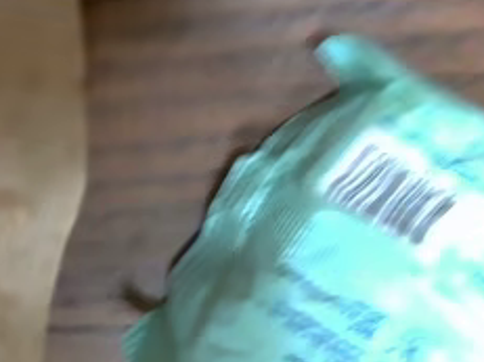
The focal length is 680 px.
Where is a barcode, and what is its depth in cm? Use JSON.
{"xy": [378, 189], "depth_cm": 12.2}
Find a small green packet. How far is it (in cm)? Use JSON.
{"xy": [415, 317], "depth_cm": 13.1}
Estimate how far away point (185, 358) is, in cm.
12.9
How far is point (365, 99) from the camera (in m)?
0.119
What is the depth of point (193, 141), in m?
0.126
